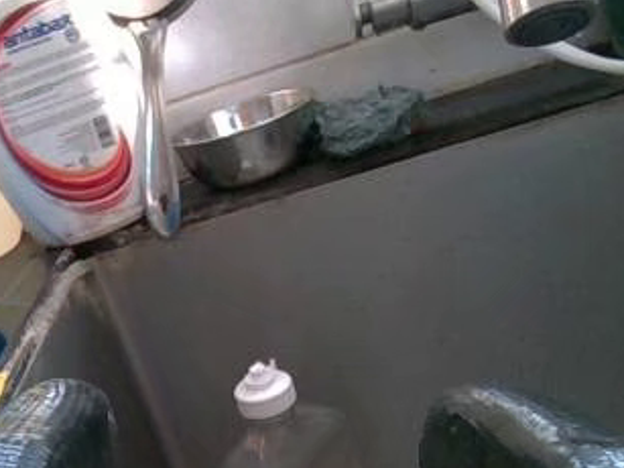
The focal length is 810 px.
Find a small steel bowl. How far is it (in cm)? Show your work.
Location: (244, 143)
Edge pixels: (185, 164), (310, 120)
Apparent size = √((310 − 185)² + (164 − 120)²) = 133 px
Physical size ≈ 7.3 cm
Depth = focal length × physical size ÷ apparent size = 810 × 7.3 ÷ 133 = 44.5 cm
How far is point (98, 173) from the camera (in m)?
0.443
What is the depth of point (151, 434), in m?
0.493
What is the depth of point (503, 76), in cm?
46.9
